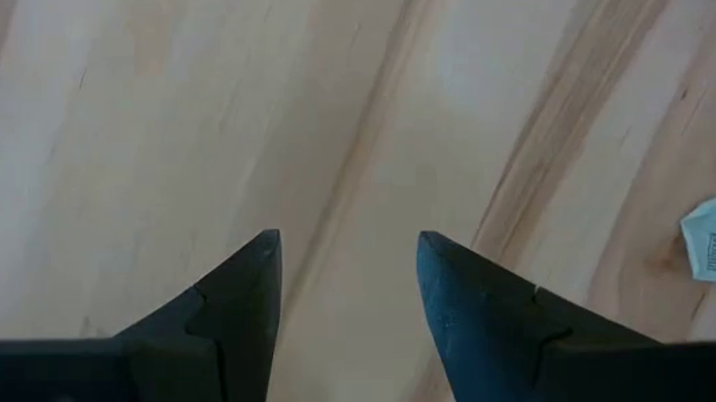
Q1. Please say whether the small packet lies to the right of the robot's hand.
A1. Yep

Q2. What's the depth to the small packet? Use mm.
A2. 154

